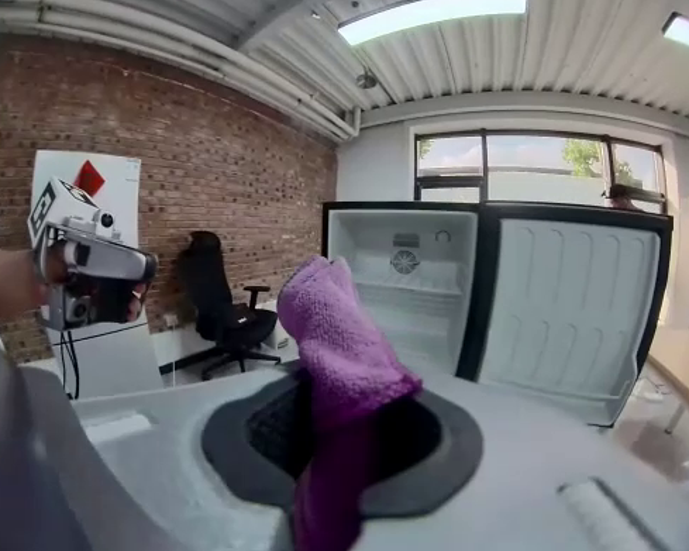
Can you tell me whether point (228, 124) or point (526, 376) is closer to the camera? Answer in a sentence. Comparing point (228, 124) with point (526, 376), the nearer to the camera is point (526, 376).
Point (312, 220) is how far from the camera? Answer in a sentence. The distance between the lens and point (312, 220) is 2.64 m.
So how far away from us is point (264, 206) in this picture? Answer in a sentence. From the viewpoint of this photo, point (264, 206) is 2.00 m away.
Depth estimate for point (465, 196), please. Answer in a sentence. The estimated depth of point (465, 196) from the camera is 2.30 m.
